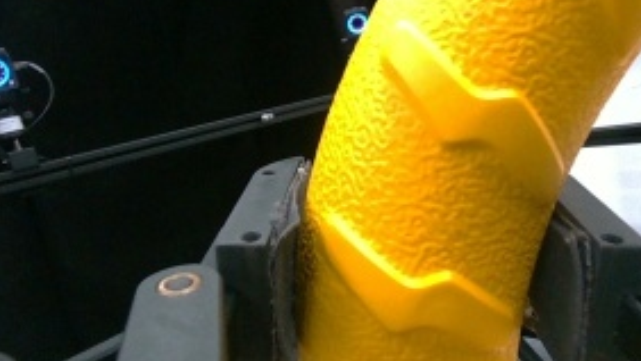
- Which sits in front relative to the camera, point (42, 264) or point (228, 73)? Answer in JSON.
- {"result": "point (42, 264)"}
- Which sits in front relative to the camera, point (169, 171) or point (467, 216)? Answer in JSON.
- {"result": "point (467, 216)"}
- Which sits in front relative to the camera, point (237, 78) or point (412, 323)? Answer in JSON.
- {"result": "point (412, 323)"}
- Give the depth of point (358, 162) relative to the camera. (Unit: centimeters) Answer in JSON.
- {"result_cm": 7.5}
